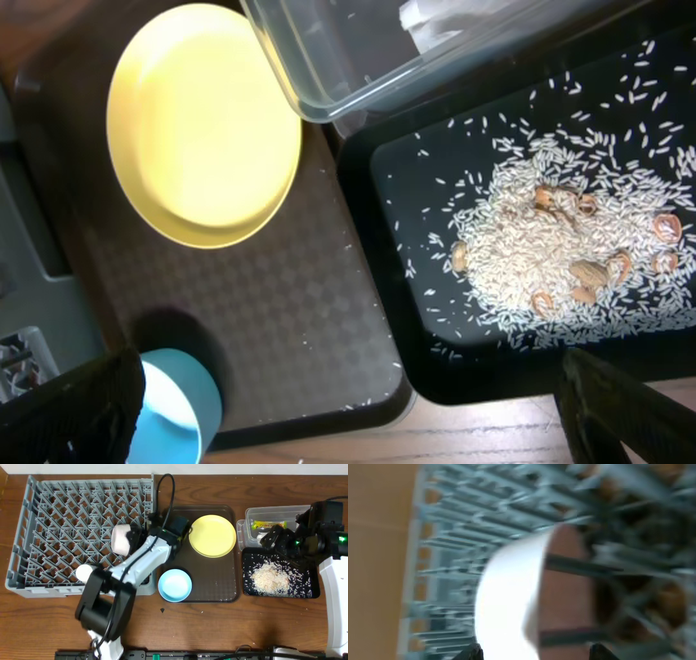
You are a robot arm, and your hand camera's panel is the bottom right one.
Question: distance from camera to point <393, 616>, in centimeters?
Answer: I'd say 59.7 centimeters.

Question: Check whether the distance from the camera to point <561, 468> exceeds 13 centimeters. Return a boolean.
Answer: True

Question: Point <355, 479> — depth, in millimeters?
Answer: Roughly 562 millimeters.

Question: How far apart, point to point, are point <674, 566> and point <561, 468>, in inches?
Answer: It's about 5.7 inches.

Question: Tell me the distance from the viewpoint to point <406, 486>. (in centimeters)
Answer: I'd estimate 62.3 centimeters.

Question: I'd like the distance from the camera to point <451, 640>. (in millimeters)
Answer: Close to 446 millimeters.

